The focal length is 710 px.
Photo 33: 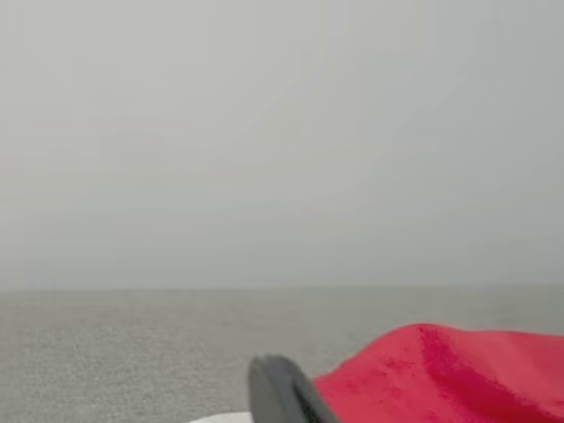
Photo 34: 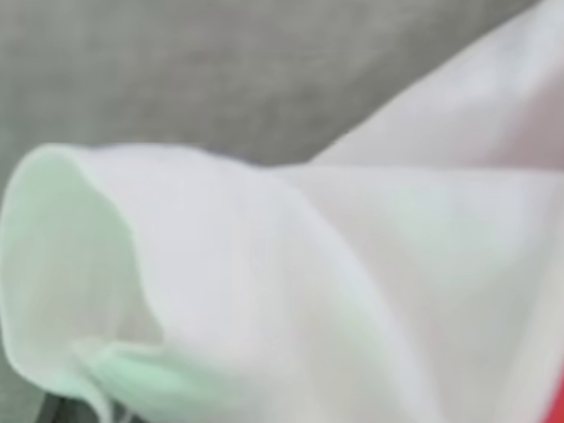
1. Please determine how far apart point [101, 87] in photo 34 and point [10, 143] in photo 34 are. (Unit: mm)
19 millimeters.
